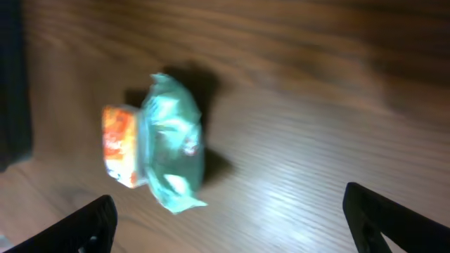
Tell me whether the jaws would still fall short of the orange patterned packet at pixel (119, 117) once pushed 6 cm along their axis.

yes

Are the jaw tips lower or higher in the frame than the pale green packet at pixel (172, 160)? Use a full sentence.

In the frame, the jaw tips appear lower than the pale green packet at pixel (172, 160).

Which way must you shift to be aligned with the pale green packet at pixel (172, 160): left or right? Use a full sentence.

In this image, the pale green packet at pixel (172, 160) sits on the gripper's left.

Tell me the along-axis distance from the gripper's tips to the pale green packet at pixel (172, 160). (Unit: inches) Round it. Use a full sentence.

The axial distance from the jaws to the pale green packet at pixel (172, 160) is 3 in.

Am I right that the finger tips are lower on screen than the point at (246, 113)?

Yes.

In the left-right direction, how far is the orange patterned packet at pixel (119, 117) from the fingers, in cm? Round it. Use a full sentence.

Measured left/right from the fingertips, the orange patterned packet at pixel (119, 117) sits 10 cm left.

